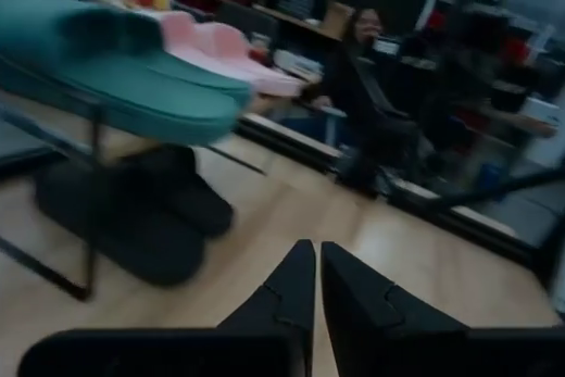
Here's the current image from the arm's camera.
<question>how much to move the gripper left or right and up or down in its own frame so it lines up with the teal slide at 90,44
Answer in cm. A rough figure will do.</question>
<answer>18 centimeters left and 8 centimeters up</answer>
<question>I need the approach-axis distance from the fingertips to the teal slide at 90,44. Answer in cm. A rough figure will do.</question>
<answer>~23 centimeters</answer>
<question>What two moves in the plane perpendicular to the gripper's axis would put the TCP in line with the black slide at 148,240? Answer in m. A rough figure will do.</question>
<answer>0.15 meters left and 0.11 meters down</answer>
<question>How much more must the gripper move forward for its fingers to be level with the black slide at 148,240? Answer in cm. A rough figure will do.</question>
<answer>~23 centimeters</answer>
